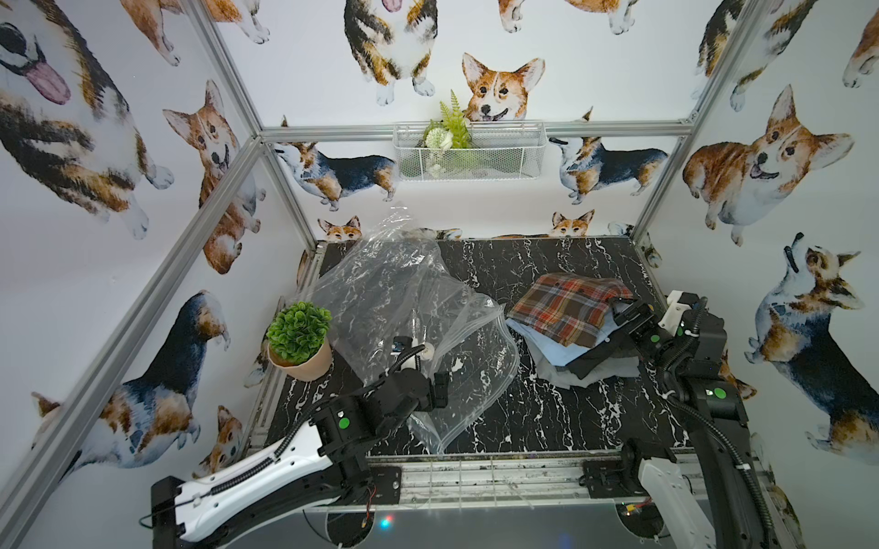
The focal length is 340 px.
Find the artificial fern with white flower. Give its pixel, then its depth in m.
(452, 131), 0.832 m
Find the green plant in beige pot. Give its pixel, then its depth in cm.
(299, 346), 82.5 cm
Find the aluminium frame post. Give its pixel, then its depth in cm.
(737, 33), 78.5 cm
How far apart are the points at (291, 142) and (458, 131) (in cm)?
49.9
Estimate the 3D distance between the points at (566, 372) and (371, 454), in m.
0.511
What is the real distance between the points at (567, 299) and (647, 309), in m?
0.255
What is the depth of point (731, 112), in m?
0.843
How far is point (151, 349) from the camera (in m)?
0.618
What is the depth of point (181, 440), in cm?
67.0
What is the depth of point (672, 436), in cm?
81.9
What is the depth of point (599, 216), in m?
1.223
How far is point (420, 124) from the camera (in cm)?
90.5
